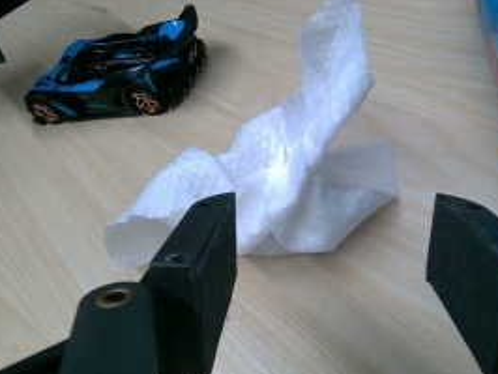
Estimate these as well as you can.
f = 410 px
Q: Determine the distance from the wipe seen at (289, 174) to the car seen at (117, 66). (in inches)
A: They're about 7 inches apart.
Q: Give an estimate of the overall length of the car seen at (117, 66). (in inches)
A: I'd say 5 inches.
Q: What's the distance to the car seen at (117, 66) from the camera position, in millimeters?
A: Roughly 254 millimeters from the viewpoint.
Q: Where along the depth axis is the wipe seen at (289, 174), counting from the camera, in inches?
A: About 6 inches from the camera.
